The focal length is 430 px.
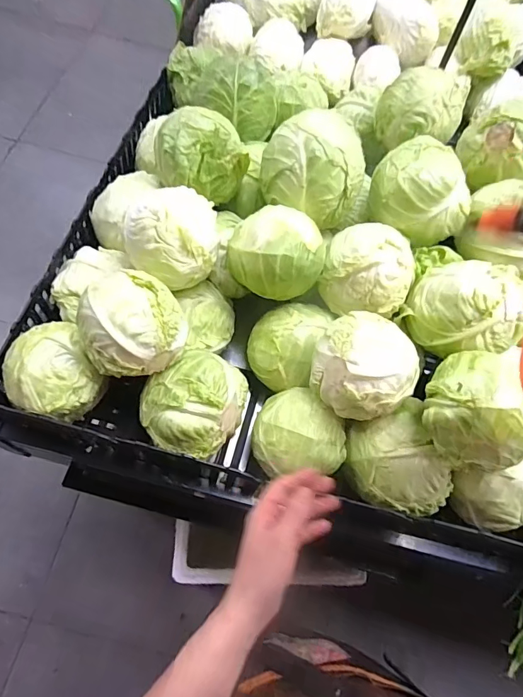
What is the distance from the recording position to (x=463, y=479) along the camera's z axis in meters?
0.537

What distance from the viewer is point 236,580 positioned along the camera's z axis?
1.259 feet

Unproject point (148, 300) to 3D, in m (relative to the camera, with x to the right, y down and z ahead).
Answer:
(-0.131, -0.055, 0.494)

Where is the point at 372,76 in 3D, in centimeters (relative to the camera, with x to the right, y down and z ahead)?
(22.3, -54.9, 86.4)

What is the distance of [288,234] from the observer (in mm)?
530

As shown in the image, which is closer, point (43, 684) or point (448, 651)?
point (43, 684)

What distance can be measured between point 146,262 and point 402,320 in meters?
0.350

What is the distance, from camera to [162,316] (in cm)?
48.9

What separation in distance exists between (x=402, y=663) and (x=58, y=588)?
103.4cm

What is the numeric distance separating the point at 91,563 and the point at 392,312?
3.924 feet

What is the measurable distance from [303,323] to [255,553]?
29.6 centimetres

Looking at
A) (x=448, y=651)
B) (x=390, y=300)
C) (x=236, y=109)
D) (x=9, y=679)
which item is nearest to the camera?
(x=390, y=300)

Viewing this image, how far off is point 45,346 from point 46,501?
3.308 feet

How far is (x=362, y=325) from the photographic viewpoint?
0.495 metres

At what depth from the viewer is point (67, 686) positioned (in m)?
1.159

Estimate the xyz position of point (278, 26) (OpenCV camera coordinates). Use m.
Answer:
(0.036, -0.701, 0.932)

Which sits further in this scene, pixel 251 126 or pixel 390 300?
pixel 251 126

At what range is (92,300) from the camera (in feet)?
1.582

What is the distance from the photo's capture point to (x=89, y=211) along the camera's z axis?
66.2 centimetres

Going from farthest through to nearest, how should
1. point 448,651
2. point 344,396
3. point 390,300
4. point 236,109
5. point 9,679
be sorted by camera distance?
point 448,651, point 9,679, point 236,109, point 390,300, point 344,396

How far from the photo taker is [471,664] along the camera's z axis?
49.35 inches

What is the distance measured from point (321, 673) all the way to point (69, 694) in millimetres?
1120

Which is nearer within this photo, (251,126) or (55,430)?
(55,430)
